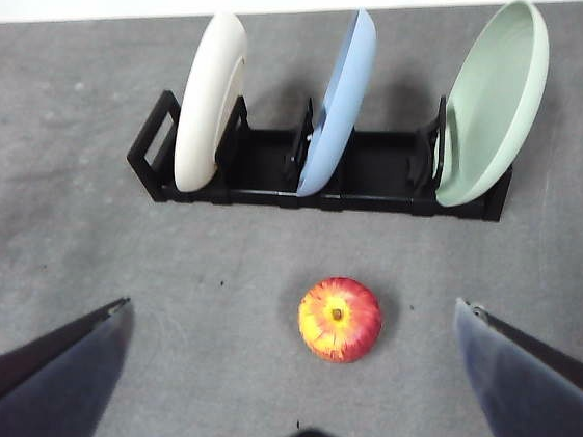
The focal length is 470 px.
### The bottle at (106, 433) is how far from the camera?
Bottle not found

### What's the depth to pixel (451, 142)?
Around 520 mm

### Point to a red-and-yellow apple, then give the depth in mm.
(339, 319), 389 mm

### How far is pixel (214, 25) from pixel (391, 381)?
Around 360 mm

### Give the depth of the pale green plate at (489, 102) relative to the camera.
Around 474 mm

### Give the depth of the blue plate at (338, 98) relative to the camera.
Around 395 mm

